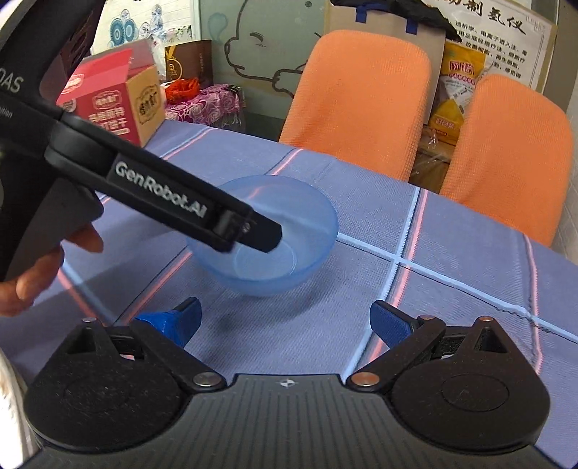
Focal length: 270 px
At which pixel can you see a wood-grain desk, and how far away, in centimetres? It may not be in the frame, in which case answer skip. skip
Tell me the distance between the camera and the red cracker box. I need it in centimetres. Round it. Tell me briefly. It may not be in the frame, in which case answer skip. Somewhere near 27 cm.
